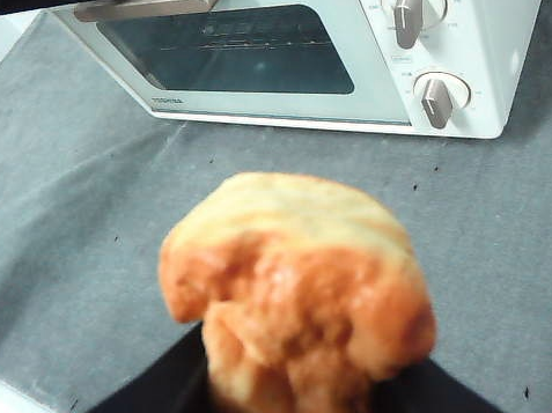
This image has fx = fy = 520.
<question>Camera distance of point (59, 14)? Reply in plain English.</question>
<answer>Point (59, 14) sits 46 cm from the camera.</answer>
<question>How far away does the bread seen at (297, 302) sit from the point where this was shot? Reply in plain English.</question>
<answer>Relative to the camera, the bread seen at (297, 302) sits at a depth of 8 cm.</answer>
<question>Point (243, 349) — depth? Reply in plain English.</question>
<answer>The range from the camera to point (243, 349) is 8 cm.</answer>
